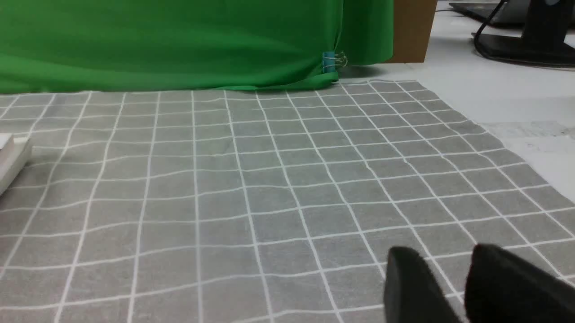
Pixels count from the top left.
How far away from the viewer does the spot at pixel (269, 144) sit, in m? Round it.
0.43
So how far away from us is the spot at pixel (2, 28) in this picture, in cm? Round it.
49
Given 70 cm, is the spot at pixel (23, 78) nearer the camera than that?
yes
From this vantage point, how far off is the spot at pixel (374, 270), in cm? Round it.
29
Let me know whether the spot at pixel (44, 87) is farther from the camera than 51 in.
no
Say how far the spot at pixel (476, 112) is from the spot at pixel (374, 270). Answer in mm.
337
